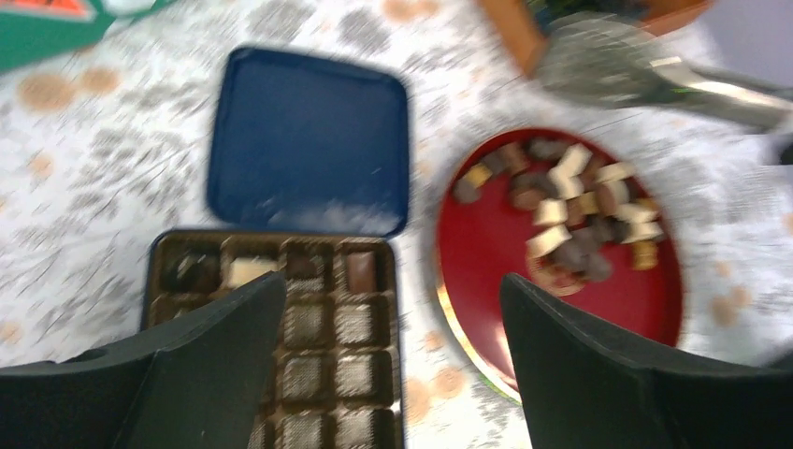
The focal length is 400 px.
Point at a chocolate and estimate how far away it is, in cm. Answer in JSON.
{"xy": [362, 282], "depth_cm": 34.3}
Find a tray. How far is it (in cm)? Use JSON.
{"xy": [331, 399], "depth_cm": 32.4}
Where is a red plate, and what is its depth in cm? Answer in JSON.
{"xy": [485, 229], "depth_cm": 41.8}
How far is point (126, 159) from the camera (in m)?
0.342
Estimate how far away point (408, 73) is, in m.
0.450
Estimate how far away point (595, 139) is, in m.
0.503
